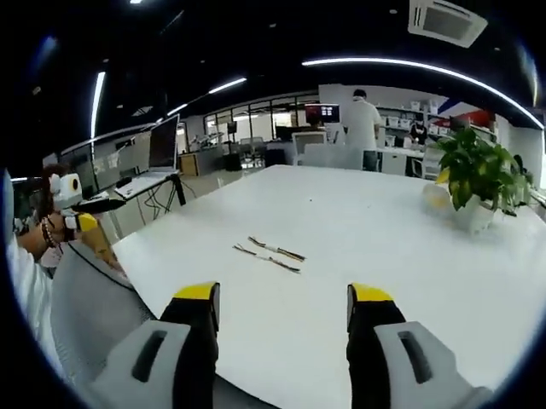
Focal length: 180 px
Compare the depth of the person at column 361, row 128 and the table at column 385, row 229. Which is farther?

The person.

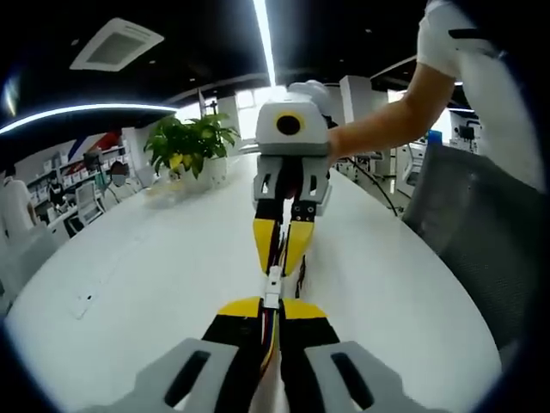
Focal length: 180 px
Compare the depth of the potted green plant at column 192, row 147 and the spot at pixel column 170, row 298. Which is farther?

The potted green plant at column 192, row 147.

